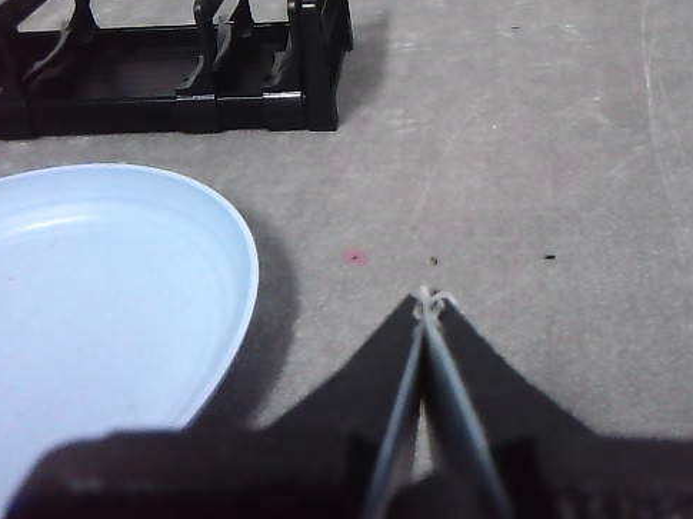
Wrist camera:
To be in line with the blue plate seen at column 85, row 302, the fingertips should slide 150 mm to the left.
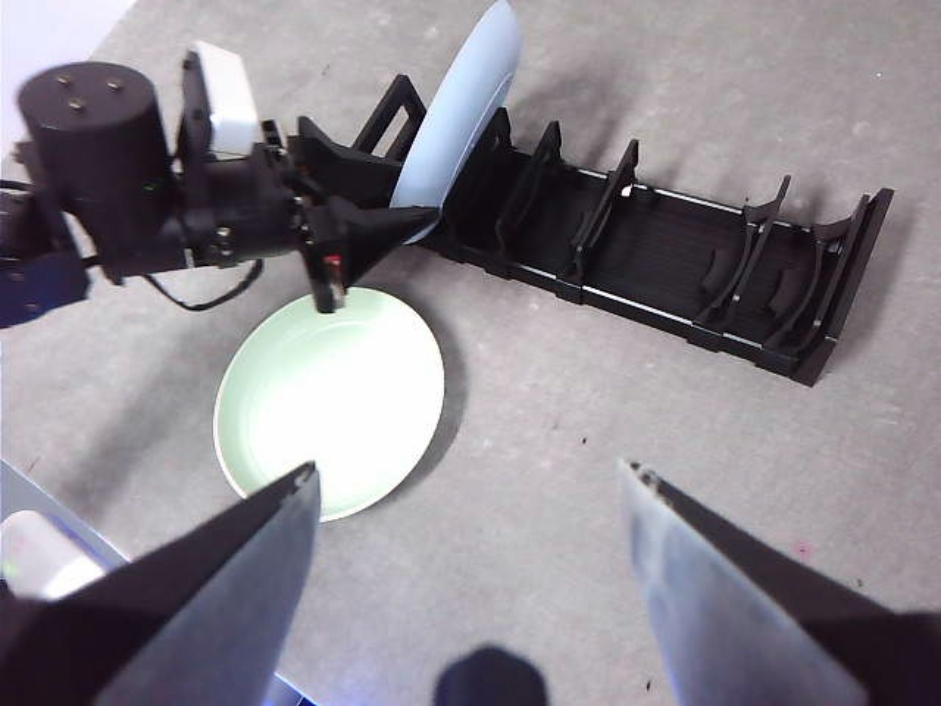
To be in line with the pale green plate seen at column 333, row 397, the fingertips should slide 125 mm to the left.
